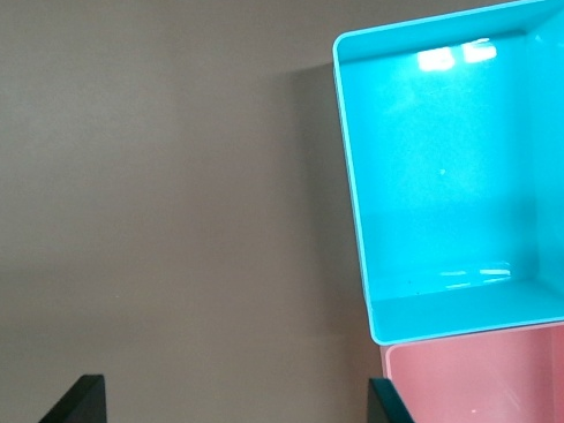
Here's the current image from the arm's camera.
Point (252, 93) lies at roughly 53.1 centimeters from the camera.
Point (74, 186) lies at a distance from point (8, 170) of about 8.6 centimeters.
The estimated distance from point (92, 125) to point (105, 171) is 5.7 centimeters.
The camera sees point (8, 170) at a depth of 54.9 centimeters.
In camera coordinates, point (92, 125) has a depth of 53.9 centimeters.
Along the camera's viewing axis, point (74, 186) is 55.2 centimeters out.
